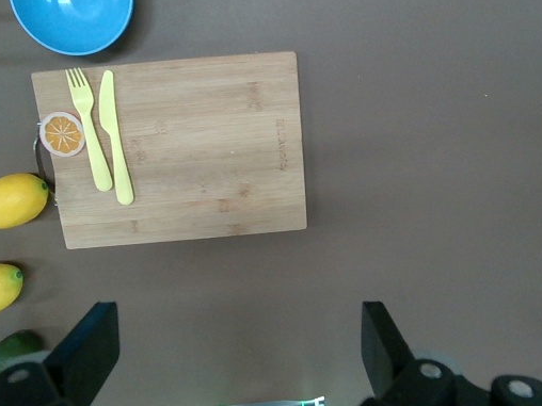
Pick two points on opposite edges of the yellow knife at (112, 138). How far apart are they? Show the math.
Real size ≈ 16.6 cm
Endpoints: (102, 75), (124, 203)
Apparent size = √((124 - 102)² + (203 - 75)²) = 130 px
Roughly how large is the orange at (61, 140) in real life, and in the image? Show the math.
Real size ≈ 5.6 cm
Endpoints: (61, 112), (61, 156)
Apparent size = 156 - 112 = 44 px
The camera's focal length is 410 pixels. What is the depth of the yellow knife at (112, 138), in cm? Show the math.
Depth = focal length · real size / apparent size = 410 · 16.6 / 130 = 52.4 cm
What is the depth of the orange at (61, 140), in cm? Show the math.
Depth = focal length · real size / apparent size = 410 · 5.6 / 44 = 52.2 cm
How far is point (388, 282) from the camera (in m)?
0.60
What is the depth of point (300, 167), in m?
0.55
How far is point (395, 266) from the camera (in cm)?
59.5
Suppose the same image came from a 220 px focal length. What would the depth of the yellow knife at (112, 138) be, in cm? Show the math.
Depth = focal length · real size / apparent size = 220 · 16.6 / 130 = 28.1 cm
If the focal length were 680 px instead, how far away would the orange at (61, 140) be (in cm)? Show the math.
Depth = focal length · real size / apparent size = 680 · 5.6 / 44 = 86.5 cm
